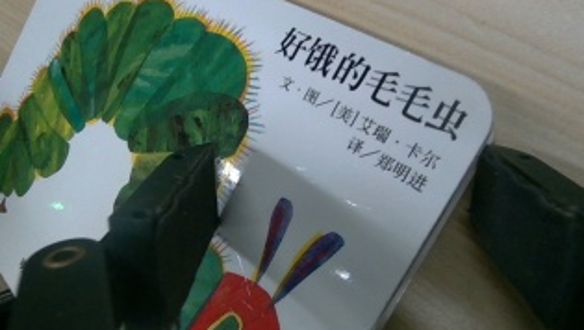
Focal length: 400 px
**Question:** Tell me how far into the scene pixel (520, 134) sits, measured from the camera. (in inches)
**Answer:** 3.9 inches

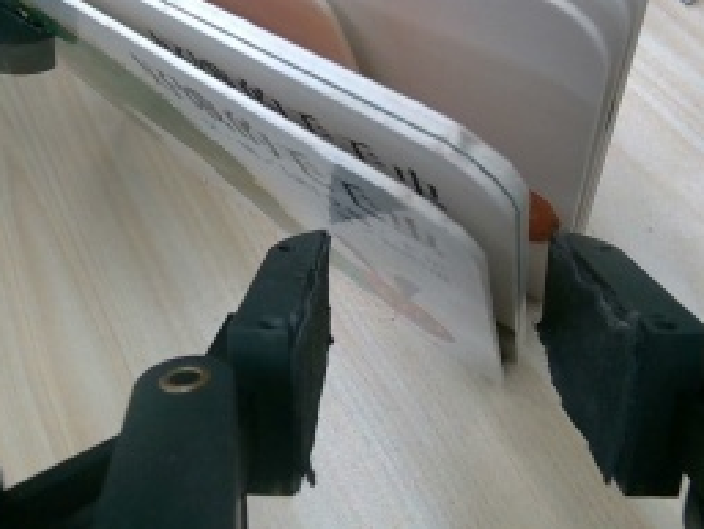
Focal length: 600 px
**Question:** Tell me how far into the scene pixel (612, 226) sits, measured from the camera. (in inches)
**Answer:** 6.9 inches

